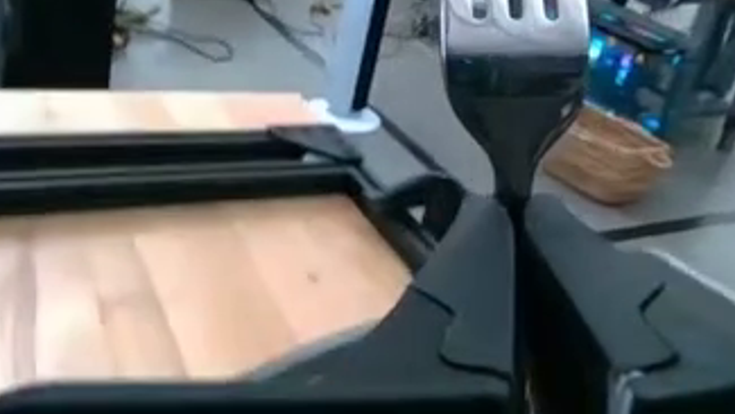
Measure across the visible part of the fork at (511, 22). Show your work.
Actual size ≈ 2.1 cm
Endpoints: (442, 22), (586, 22)
Size in the image = 586 - 442 = 144 px
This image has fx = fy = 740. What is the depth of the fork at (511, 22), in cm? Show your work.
Distance from the camera = focal length · actual size / size in the image = 740 · 2.1 / 144 = 10.8 cm
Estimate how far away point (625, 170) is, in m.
2.608
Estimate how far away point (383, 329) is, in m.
0.067
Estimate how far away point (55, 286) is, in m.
0.406
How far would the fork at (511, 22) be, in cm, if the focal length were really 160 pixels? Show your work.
Distance from the camera = focal length · actual size / size in the image = 160 · 2.1 / 144 = 2.3 cm
